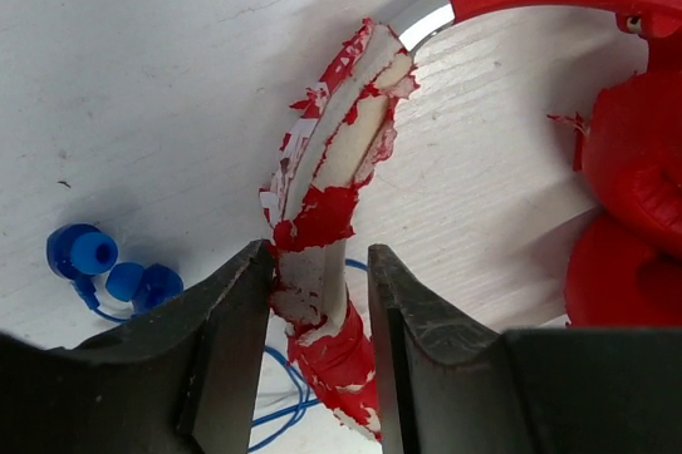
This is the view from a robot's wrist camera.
Horizontal alignment with the small blue plug seen at x=148, y=287 requires moving which way, left or right?
left

How far from the camera would you say the small blue plug seen at x=148, y=287 is? Report lengths in centimeters.
14.8

After a 0.6 cm push forward along its pointing axis, is the end effector still shy of the headphones seen at x=662, y=144? Return a boolean.
true

Operator check: the headphones seen at x=662, y=144 left or right of TCP?
right

